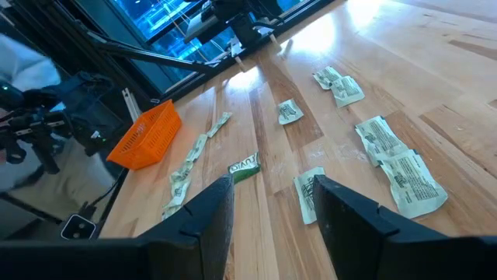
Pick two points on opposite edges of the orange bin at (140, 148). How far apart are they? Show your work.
Physical size ≈ 15.8 cm
Edges: (127, 166), (174, 108)
Size in pixels = √((174 − 127)² + (166 − 108)²) = 75 px
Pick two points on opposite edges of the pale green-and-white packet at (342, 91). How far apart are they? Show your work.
Physical size ≈ 3.2 cm
Edges: (334, 95), (358, 86)
Size in pixels = √((358 − 334)² + (95 − 86)²) = 26 px
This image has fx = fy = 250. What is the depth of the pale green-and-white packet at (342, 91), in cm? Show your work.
Depth = focal length × physical size / size in pixels = 250 × 3.2 / 26 = 30.8 cm
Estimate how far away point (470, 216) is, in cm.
16.9
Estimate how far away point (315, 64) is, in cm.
44.1
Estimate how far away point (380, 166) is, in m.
0.23
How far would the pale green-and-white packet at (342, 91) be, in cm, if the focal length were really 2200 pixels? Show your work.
Depth = focal length × physical size / size in pixels = 2200 × 3.2 / 26 = 270.8 cm
